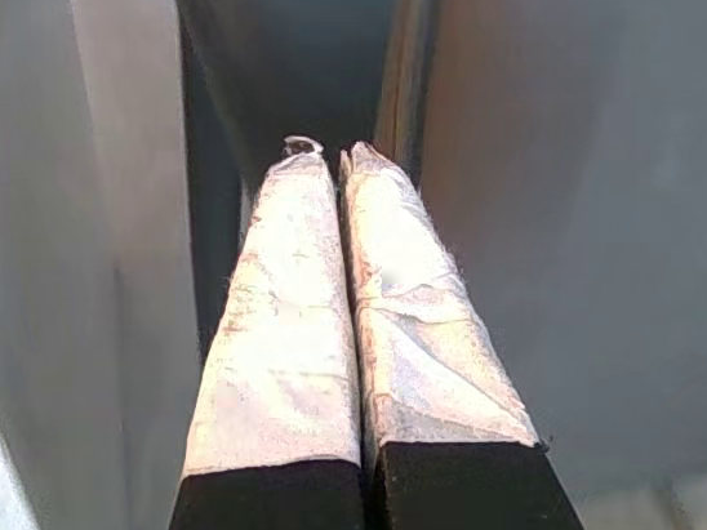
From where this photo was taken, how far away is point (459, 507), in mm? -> 77 mm
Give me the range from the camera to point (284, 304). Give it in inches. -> 3.9 in
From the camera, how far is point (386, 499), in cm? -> 7.8 cm
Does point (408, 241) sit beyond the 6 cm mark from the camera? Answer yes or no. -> yes
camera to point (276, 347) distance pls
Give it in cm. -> 9.3 cm
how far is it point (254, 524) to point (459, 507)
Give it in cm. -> 1.8 cm
